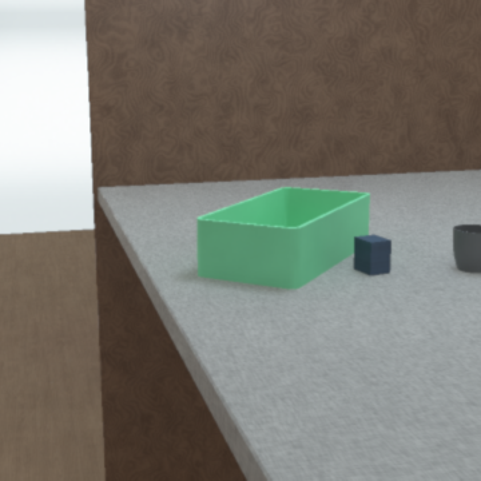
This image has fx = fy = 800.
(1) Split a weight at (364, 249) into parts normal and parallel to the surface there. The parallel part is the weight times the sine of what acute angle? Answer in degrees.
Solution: 89°.
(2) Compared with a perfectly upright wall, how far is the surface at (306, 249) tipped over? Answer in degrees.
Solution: 0°.
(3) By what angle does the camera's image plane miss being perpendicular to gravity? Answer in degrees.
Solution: 77°.
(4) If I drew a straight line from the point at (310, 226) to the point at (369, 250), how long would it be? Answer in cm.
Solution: 8.4 centimeters.
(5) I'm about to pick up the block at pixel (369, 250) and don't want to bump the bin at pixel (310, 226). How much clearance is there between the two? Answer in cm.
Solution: 2.6 centimeters.
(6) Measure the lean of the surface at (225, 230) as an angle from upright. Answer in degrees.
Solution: 0°.
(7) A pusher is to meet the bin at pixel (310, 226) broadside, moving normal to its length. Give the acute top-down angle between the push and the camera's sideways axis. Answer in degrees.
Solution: 27°.
